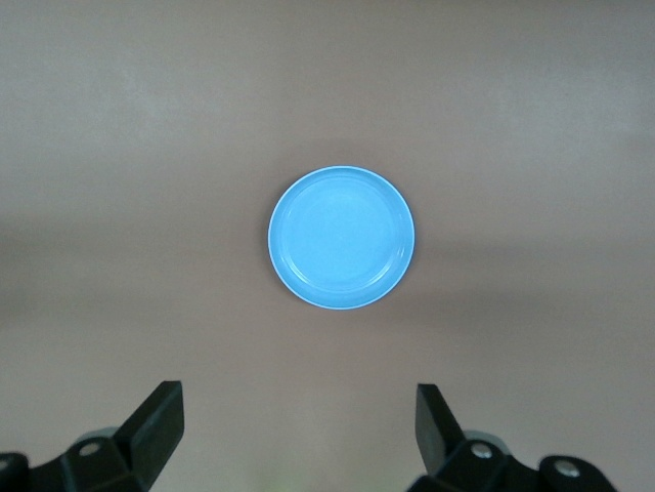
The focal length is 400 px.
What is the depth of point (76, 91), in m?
0.504
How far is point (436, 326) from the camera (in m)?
0.586
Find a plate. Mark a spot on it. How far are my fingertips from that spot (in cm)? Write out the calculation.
Where the fingertips would meet: at (303, 392), depth ≈ 16.4 cm
Plate: at (342, 224), depth ≈ 54.5 cm
Forward = object depth - fingertip depth = 54.5 - 16.4 = 38.1 cm
Right of the fingertips ≈ 2.8 cm
Down from the fingertips ≈ -9.1 cm
Distance = √(forward² + right² + down²) = √(38.1² + 2.8² + (-9.1)²) = 39.3 cm
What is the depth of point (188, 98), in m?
0.510
